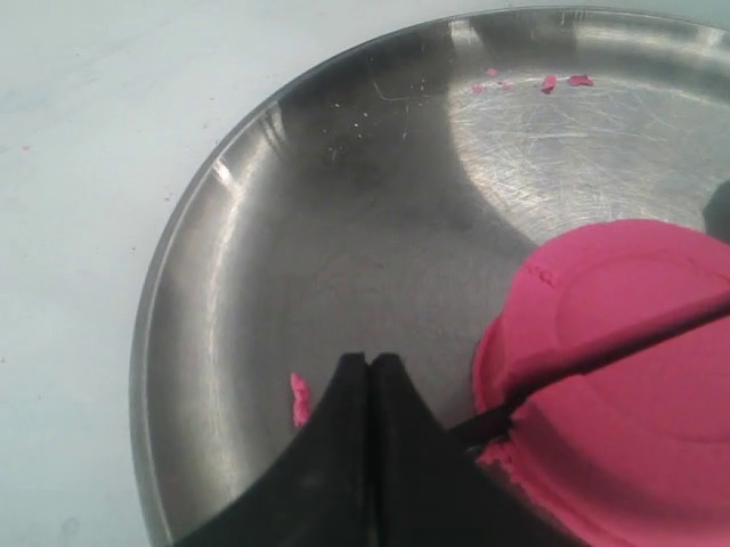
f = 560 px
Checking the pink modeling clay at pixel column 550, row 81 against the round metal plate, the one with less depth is the round metal plate.
